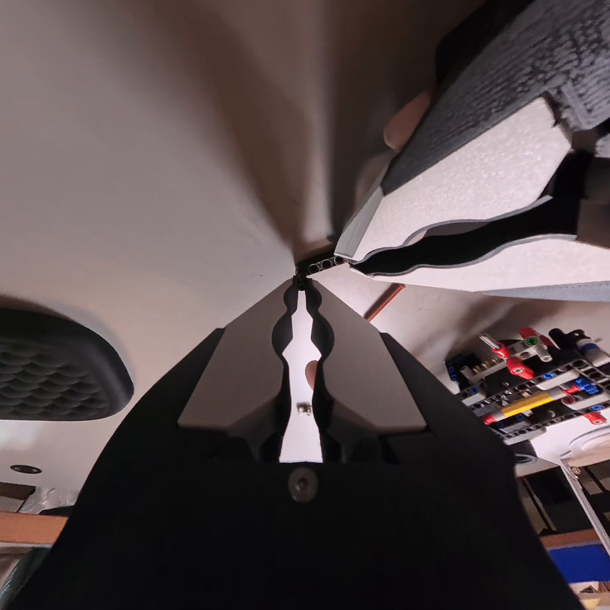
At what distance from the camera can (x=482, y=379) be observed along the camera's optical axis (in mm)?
205

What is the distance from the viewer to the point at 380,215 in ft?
0.30

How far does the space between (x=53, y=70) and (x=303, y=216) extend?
4.49 inches

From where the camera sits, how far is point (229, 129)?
0.375ft

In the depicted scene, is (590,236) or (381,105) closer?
(590,236)

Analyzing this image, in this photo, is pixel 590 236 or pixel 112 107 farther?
pixel 112 107

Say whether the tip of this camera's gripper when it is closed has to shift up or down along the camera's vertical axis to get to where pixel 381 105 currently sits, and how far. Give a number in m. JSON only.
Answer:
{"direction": "up", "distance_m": 0.072}

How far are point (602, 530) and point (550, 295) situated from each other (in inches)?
17.94

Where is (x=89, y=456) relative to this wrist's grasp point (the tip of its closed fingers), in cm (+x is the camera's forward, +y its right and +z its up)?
(18.1, -28.1, -21.1)

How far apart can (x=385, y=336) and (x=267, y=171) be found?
0.10 m

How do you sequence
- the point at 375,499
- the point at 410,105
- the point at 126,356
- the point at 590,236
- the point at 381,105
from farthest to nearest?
the point at 126,356, the point at 381,105, the point at 410,105, the point at 590,236, the point at 375,499

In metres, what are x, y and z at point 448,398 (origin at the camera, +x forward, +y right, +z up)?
(0.071, 0.040, -0.026)

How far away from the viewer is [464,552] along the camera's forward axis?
4.1cm

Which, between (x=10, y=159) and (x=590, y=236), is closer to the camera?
(x=590, y=236)

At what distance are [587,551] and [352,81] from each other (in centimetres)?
179.6

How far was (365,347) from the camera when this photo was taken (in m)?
0.09

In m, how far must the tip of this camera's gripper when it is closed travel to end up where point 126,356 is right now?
0.17

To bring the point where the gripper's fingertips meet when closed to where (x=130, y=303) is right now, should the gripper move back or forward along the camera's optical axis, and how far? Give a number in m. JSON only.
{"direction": "forward", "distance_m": 0.023}

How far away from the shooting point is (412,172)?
0.07 meters

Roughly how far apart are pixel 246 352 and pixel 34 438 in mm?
388

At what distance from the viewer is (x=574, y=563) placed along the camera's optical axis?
1.04 m

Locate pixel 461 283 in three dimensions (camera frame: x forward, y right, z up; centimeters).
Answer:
(10.6, 6.5, 0.9)

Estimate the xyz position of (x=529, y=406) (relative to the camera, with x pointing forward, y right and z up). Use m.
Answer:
(0.180, 0.157, -0.071)

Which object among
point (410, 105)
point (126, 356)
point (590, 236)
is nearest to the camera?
point (590, 236)

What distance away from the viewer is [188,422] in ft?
0.21

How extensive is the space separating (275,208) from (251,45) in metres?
0.06

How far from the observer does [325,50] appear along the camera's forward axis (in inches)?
3.90
